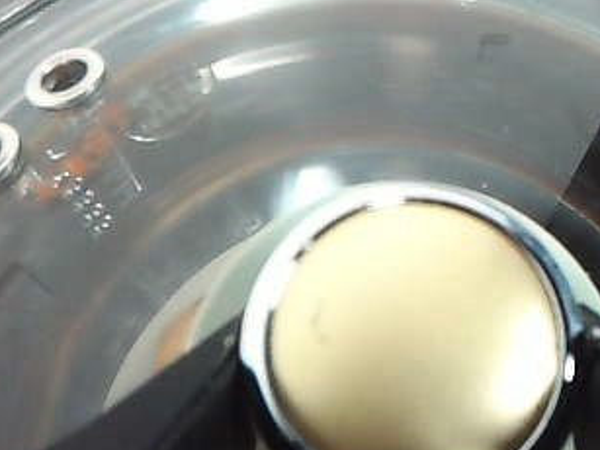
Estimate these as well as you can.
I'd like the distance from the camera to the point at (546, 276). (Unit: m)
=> 0.113
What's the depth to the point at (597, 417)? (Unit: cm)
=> 10.6
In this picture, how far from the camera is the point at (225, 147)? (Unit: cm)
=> 20.9
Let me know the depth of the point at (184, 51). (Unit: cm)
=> 20.3
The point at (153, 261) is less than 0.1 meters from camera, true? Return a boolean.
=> False
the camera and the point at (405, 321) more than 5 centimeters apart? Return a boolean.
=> True
